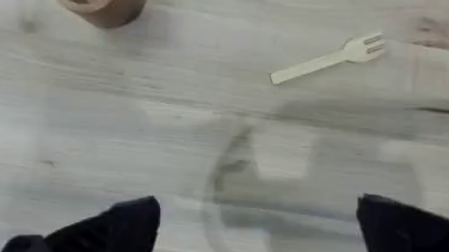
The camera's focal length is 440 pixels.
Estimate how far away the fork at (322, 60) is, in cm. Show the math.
Real span ~ 11.4 cm
Edges: (269, 77), (385, 42)
Span in pixels = sqrt((385 - 269)**2 + (77 - 42)**2) = 121 px
Depth = focal length * real span / span in pixels = 440 * 11.4 / 121 = 41.5 cm
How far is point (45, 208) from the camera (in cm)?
43.6
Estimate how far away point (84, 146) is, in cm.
42.9
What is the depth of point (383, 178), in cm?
42.9
